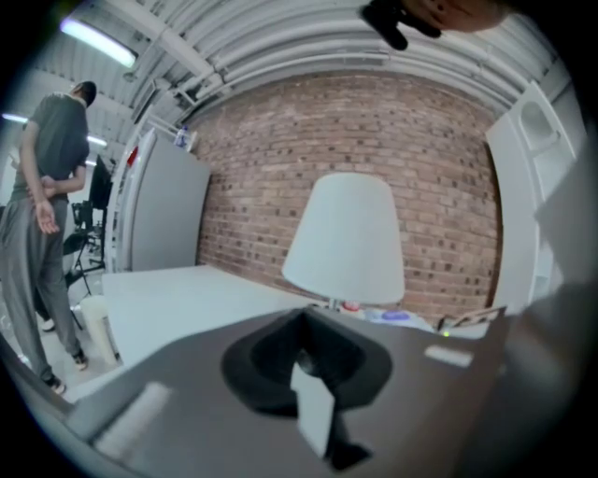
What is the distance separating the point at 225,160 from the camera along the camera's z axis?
1.009 meters

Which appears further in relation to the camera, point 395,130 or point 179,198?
point 179,198

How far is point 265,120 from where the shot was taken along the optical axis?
908 mm

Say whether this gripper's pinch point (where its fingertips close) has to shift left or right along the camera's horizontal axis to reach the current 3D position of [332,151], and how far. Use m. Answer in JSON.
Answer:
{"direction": "right", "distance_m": 0.183}

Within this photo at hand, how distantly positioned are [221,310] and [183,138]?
1.186 m

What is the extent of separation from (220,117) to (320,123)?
119.0 centimetres

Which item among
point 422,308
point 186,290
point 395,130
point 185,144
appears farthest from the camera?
point 185,144

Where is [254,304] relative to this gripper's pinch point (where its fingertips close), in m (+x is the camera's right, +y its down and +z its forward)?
(-0.170, 0.186, 0.359)

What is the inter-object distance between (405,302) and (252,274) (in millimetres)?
894

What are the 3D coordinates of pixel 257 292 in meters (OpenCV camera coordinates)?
(-0.183, 0.235, 0.577)

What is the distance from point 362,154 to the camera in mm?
686

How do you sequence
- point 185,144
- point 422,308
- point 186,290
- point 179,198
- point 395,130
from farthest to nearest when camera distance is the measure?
point 185,144 → point 179,198 → point 395,130 → point 422,308 → point 186,290

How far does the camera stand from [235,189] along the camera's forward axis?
94.6 centimetres

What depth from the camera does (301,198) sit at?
78.6 centimetres

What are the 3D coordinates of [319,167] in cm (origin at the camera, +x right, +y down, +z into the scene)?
(11.3, -41.4, 76.0)

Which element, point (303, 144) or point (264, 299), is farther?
point (303, 144)

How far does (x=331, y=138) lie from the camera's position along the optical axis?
0.742m

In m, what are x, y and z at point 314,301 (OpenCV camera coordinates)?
(0.064, 0.268, 0.574)

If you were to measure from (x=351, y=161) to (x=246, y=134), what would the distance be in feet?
2.882

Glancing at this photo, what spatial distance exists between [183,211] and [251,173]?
1.845 ft

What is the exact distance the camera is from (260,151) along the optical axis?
897 millimetres

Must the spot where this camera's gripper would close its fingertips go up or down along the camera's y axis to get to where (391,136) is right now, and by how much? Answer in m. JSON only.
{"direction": "up", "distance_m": 0.657}

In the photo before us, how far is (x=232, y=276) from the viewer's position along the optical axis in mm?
710

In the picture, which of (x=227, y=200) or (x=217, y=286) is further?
(x=227, y=200)

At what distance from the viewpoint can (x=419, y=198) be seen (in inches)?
23.20

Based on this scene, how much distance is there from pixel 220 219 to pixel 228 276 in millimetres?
491

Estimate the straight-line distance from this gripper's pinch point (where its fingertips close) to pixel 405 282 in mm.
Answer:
731
